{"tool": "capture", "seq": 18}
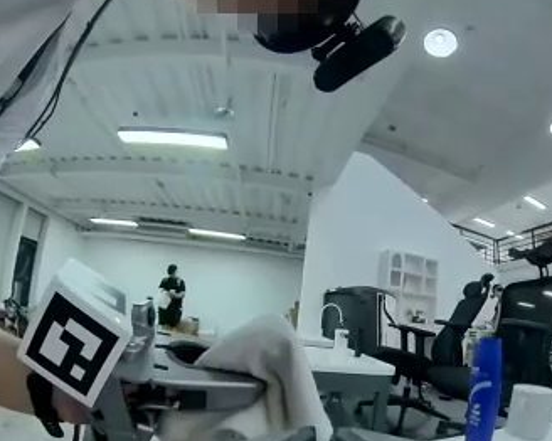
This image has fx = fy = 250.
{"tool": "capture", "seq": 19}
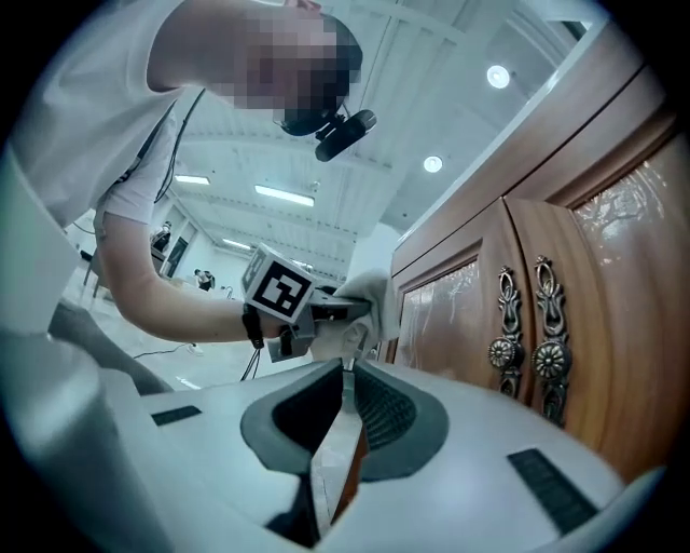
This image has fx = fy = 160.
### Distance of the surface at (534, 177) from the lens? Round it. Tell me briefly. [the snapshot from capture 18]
Its depth is about 4.7 metres.

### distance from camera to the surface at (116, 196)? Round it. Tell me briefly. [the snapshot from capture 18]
Depth: 5.1 metres.

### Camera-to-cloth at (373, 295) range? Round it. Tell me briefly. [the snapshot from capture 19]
The cloth at (373, 295) sits about 0.3 metres away.

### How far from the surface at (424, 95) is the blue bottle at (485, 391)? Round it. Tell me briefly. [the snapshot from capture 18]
My estimate is 5.9 metres.

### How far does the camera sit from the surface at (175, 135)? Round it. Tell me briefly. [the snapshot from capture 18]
About 2.7 metres from the camera.

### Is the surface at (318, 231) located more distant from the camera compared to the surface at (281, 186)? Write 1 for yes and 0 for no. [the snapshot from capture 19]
1

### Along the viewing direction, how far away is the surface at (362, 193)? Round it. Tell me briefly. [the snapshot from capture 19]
That's 2.9 metres.

